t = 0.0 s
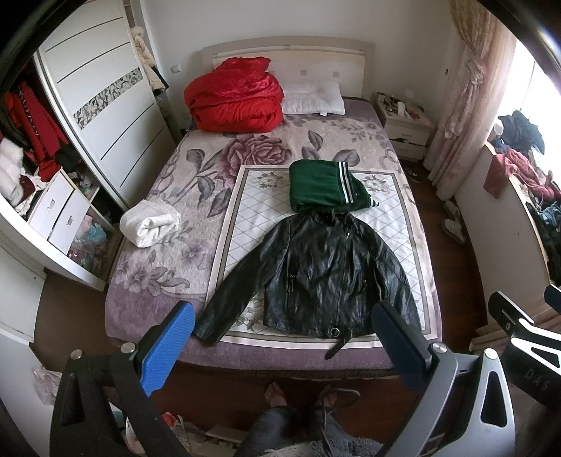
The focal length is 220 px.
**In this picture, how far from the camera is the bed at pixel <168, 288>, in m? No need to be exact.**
0.76 metres.

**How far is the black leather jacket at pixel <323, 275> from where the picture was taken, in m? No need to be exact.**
0.76 metres.

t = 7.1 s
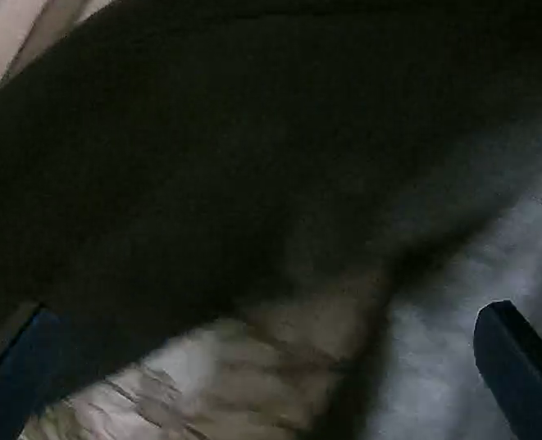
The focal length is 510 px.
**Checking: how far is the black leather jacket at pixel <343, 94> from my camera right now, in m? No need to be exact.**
0.16 metres.

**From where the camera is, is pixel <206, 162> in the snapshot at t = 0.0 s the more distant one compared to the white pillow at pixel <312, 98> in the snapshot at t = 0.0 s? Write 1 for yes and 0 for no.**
0

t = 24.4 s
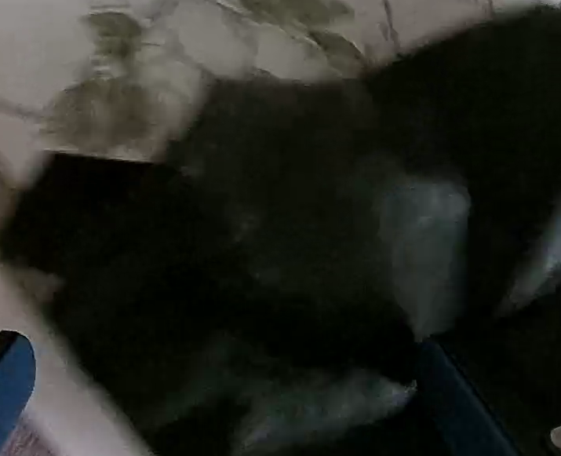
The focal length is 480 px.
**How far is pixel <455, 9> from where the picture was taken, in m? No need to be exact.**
0.18 metres.

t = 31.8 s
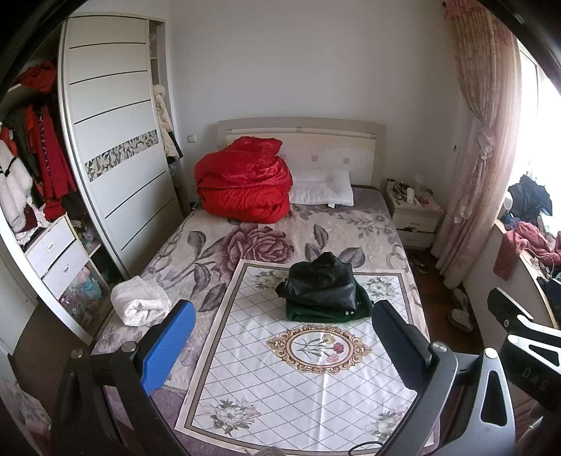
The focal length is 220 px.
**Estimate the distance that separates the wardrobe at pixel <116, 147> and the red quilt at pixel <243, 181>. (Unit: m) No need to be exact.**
1.06 metres.

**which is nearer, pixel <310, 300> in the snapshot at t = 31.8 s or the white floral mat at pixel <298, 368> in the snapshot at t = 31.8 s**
The white floral mat at pixel <298, 368> in the snapshot at t = 31.8 s.

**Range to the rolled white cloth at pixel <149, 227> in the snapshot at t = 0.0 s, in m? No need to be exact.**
0.82 metres.

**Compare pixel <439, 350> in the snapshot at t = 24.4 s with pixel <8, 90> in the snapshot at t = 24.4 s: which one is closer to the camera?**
Pixel <439, 350> in the snapshot at t = 24.4 s.

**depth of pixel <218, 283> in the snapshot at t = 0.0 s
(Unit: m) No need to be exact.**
0.77 metres.

